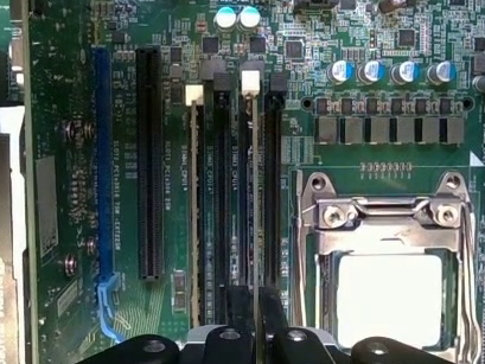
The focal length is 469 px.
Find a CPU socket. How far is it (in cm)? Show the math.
Location: (386, 284)
Edges: (316, 269), (474, 269)
Apparent size = 474 - 316 = 158 px
True size ≈ 6.6 cm
Depth = focal length × true size / apparent size = 469 × 6.6 / 158 = 19.6 cm
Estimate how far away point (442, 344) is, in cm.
19.0
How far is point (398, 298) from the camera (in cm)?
18.6
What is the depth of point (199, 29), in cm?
18.5
